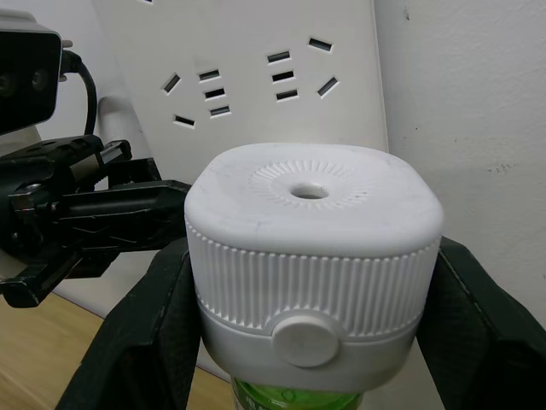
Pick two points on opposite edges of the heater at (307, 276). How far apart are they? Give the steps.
Physical size ≈ 5.0 cm
Opposite edges: (194, 276), (431, 276)
Apparent size = 431 - 194 = 237 px
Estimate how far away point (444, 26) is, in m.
0.127
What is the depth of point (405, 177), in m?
0.082
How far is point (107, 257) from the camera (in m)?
0.144
